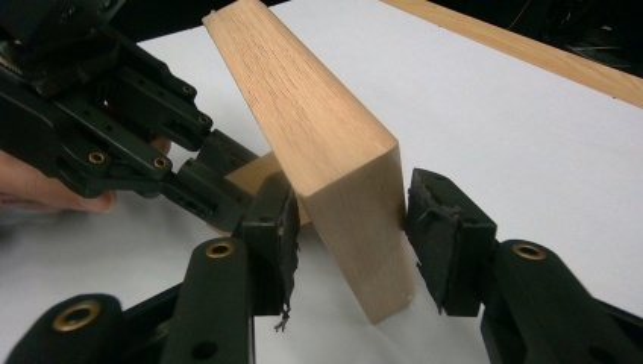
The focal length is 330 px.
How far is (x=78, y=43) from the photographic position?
153mm

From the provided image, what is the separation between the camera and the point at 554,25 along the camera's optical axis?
1.402 metres

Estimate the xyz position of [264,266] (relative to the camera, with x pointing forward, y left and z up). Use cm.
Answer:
(7.4, 1.3, -1.9)

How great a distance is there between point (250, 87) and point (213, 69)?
299 mm

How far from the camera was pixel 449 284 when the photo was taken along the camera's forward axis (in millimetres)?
78

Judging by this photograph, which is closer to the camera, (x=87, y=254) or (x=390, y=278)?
(x=390, y=278)

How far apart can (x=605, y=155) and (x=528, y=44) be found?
8.92 inches

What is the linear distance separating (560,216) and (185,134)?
9.17 inches

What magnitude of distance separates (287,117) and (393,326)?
129 mm

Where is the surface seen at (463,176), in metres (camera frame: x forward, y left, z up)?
(0.235, -0.102, 0.003)

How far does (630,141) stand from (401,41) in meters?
0.236

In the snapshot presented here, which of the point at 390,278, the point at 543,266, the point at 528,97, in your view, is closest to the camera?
the point at 543,266

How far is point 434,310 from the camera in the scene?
0.565 feet

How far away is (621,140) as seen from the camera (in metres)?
0.254

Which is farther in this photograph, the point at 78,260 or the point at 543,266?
the point at 78,260

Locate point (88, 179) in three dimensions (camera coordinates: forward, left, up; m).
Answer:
(0.131, 0.093, 0.001)

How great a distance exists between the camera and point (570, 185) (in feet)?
0.737

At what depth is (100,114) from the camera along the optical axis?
14.1 centimetres

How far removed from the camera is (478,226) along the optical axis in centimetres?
7.1

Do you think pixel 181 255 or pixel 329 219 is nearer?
pixel 329 219

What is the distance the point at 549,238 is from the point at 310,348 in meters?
0.155

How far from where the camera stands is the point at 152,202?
23.1cm

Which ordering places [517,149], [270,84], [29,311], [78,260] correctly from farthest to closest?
[517,149] > [78,260] > [29,311] > [270,84]
